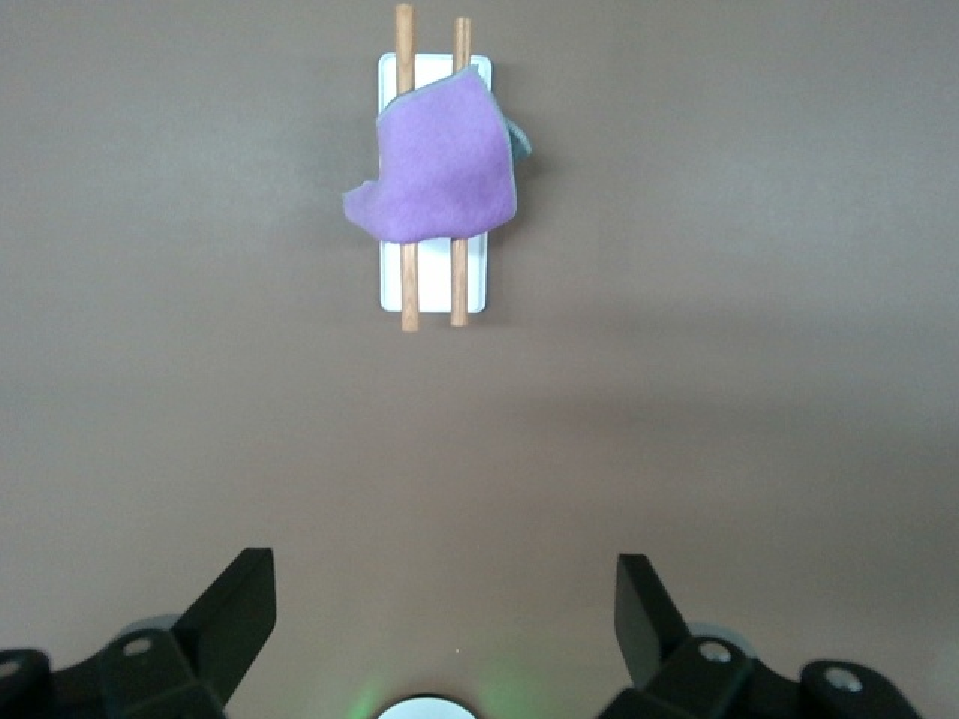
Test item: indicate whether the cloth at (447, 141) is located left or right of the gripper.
left
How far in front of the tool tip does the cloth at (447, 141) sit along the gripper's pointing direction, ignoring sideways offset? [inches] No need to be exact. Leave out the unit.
11
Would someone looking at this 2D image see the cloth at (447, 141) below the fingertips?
no
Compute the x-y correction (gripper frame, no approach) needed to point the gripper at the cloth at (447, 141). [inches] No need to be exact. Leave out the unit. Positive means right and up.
[-1, 8]
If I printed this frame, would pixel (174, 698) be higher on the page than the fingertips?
no
